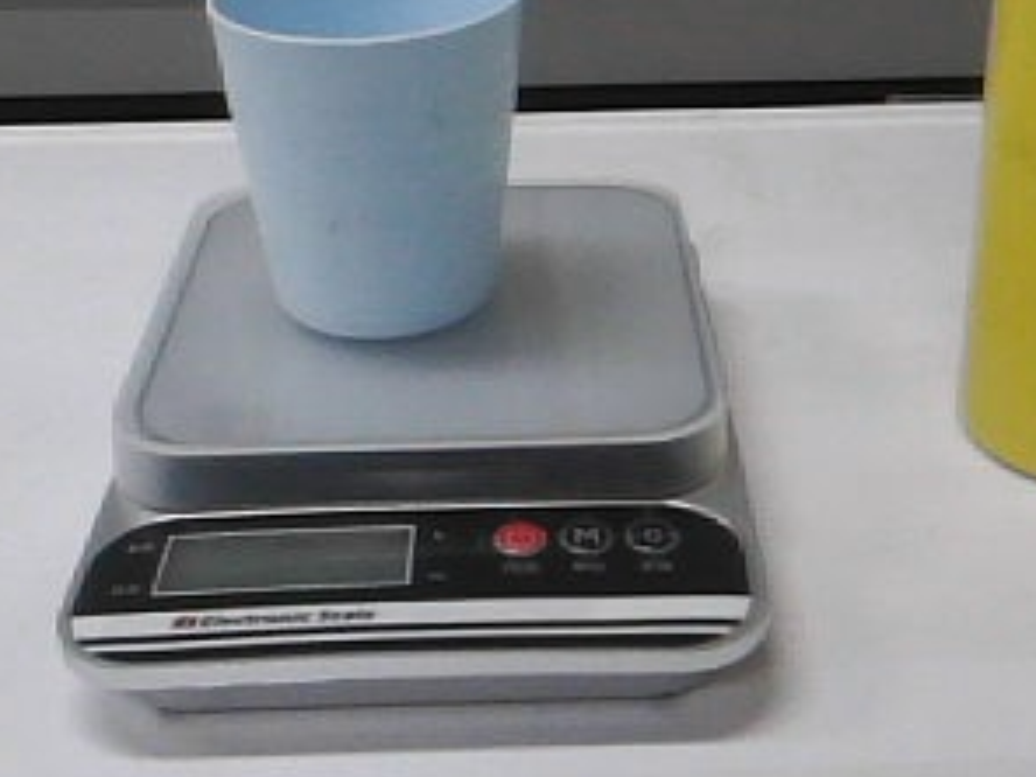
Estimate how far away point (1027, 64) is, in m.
0.393
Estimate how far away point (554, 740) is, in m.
0.350
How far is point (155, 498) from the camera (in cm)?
38.6
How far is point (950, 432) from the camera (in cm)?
44.8
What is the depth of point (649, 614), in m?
0.352
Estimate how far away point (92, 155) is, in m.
0.644
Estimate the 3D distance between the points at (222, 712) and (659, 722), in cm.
9.0
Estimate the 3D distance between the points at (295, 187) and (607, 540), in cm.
10.9
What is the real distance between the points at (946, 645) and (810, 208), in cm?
23.6
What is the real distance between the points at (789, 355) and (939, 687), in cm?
14.5
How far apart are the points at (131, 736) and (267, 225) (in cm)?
12.3
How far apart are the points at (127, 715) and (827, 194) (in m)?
0.323
